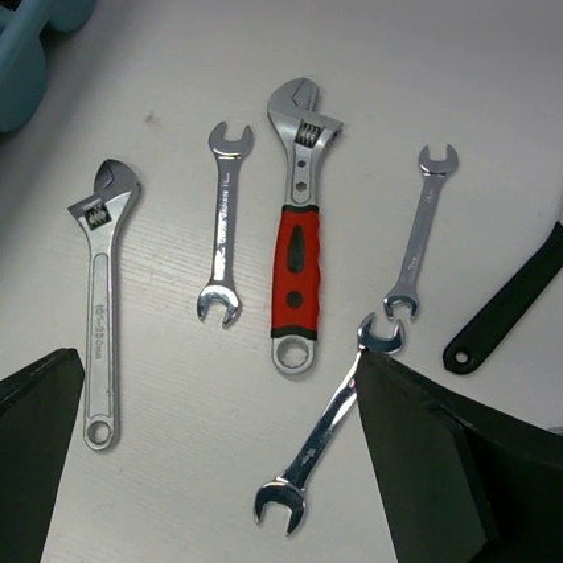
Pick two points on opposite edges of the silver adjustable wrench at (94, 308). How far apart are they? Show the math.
Real size ≈ 23.3 cm
Opposite edges: (83, 435), (108, 160)
Apparent size = √((108 - 83)² + (435 - 160)²) = 276 px
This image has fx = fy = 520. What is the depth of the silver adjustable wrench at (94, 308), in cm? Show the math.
Distance from the camera = focal length × real size / apparent size = 520 × 23.3 / 276 = 43.9 cm
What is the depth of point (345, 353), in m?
0.376
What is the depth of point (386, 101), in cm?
43.4
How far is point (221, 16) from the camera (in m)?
0.498
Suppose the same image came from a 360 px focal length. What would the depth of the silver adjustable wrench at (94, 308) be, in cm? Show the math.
Distance from the camera = focal length × real size / apparent size = 360 × 23.3 / 276 = 30.4 cm
